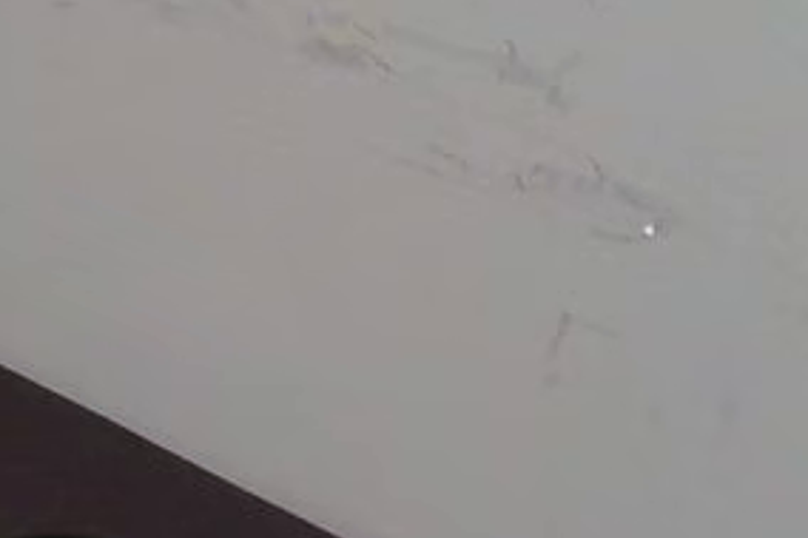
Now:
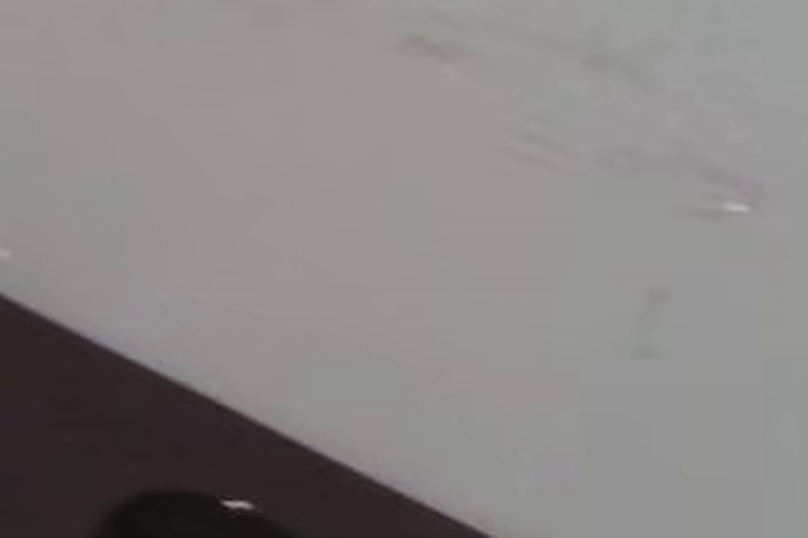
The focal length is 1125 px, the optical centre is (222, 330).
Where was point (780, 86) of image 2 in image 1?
[695, 111]
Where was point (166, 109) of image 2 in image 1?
[59, 110]
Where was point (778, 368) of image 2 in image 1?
[684, 397]
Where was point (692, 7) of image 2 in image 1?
[610, 25]
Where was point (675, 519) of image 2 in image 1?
out of view
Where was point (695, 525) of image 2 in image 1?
out of view
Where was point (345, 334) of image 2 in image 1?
[245, 352]
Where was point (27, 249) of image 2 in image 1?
out of view
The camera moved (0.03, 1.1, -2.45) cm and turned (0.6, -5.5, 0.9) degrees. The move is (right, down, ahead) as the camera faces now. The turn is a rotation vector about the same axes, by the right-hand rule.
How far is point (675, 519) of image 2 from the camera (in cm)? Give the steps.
Match in image 1: out of view, so can't triangulate
Depth ≈ 43.6 cm
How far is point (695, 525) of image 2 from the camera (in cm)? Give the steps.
Match in image 1: out of view, so can't triangulate
Depth ≈ 43.4 cm
